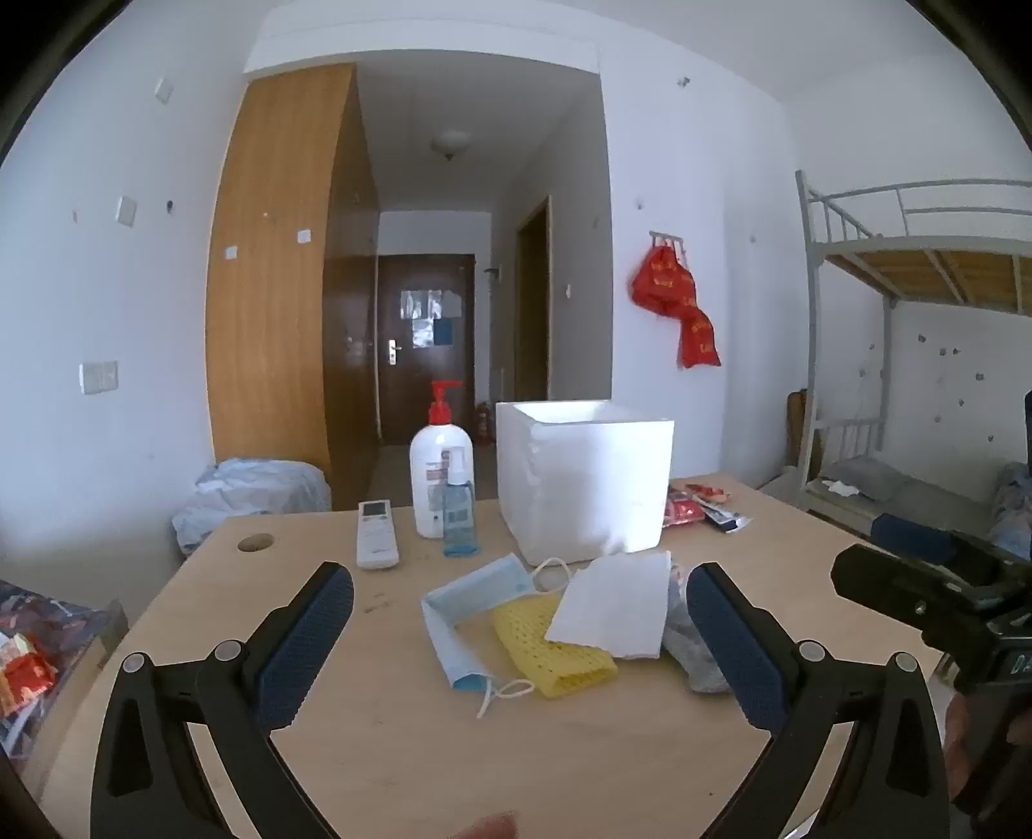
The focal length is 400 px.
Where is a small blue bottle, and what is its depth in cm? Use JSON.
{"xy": [460, 528], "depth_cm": 45.2}
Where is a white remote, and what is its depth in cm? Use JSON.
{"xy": [378, 546], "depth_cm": 43.9}
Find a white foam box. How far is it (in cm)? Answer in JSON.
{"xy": [582, 470], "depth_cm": 41.1}
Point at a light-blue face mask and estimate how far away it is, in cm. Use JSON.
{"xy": [503, 581], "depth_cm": 32.2}
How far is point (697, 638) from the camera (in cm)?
28.8
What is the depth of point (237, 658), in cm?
5.7
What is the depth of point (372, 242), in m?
3.090
